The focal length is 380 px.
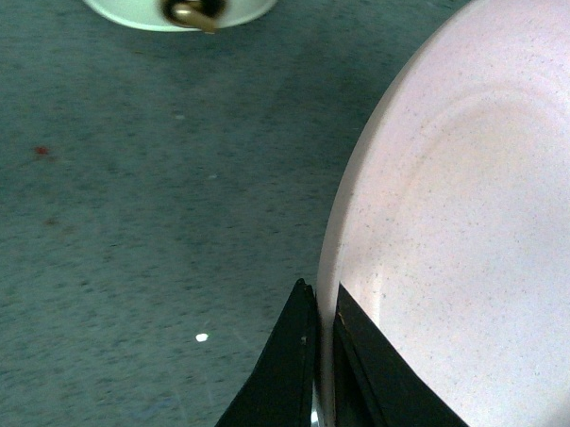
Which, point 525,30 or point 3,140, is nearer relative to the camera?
point 525,30

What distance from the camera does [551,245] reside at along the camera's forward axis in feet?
0.496

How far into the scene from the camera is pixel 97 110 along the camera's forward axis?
239mm

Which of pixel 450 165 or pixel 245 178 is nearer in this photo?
pixel 450 165

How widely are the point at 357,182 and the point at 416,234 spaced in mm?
49

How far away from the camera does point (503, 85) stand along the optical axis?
5.44 inches

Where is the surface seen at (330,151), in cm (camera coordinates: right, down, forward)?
(3.4, -4.6, 27.7)

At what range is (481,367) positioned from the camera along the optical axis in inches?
5.45

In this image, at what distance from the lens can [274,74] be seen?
0.903ft

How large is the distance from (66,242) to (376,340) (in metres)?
0.209

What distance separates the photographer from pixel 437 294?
0.419ft

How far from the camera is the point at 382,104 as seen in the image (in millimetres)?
92

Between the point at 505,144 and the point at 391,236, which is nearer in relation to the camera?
the point at 391,236

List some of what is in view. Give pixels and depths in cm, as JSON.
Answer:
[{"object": "pink plate", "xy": [469, 220], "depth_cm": 13.2}]

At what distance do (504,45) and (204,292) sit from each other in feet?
0.652

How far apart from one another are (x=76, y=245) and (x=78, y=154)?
5.7 centimetres

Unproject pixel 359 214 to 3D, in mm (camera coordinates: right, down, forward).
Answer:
(22, 0, 111)

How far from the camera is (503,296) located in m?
0.140
